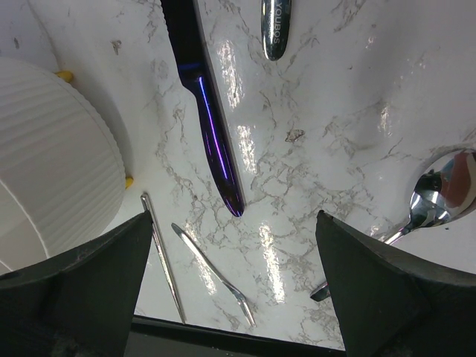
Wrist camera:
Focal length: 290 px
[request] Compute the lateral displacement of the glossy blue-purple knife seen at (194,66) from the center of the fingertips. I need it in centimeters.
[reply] left: 2.3
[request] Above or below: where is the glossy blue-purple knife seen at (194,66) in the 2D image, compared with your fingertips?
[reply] above
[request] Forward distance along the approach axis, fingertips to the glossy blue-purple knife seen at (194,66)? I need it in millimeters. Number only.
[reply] 83
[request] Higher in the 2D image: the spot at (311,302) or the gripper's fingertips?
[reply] the gripper's fingertips
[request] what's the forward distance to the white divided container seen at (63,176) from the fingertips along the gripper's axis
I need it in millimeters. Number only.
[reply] 27
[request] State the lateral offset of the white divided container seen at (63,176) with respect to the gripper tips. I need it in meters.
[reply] left: 0.096
